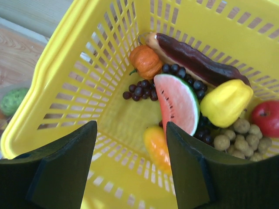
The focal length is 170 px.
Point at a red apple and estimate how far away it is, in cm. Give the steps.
Pixel: (266, 118)
Edge pixels: (264, 101), (264, 136)
Span in pixels = 136 - 101 = 35 px
Real span ≈ 7.4 cm
Depth = focal length × real span / span in pixels = 170 × 7.4 / 35 = 35.9 cm
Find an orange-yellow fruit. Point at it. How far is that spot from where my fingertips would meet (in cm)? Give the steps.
Where the fingertips would meet: at (130, 125), depth ≈ 14.9 cm
Orange-yellow fruit: at (157, 145), depth ≈ 35.8 cm
Ahead = object depth - fingertip depth = 35.8 - 14.9 = 20.9 cm
Right of the fingertips ≈ 4.6 cm
Down from the fingertips ≈ 7.1 cm
Straight-line distance = √(ahead² + right² + down²) = √(20.9² + 4.6² + 7.1²) = 22.5 cm
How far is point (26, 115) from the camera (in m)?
0.193
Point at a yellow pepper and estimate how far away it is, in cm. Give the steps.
Pixel: (226, 102)
Edge pixels: (209, 120), (243, 82)
Span in pixels = √((243 - 209)² + (120 - 82)²) = 51 px
Real span ≈ 9.1 cm
Depth = focal length × real span / span in pixels = 170 × 9.1 / 51 = 30.3 cm
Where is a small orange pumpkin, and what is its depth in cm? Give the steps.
Pixel: (146, 61)
Edge pixels: (129, 57), (161, 67)
Span in pixels = √((161 - 129)² + (67 - 57)²) = 34 px
Real span ≈ 7.4 cm
Depth = focal length × real span / span in pixels = 170 × 7.4 / 34 = 37.0 cm
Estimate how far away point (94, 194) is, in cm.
19.6
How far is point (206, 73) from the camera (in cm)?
35.8
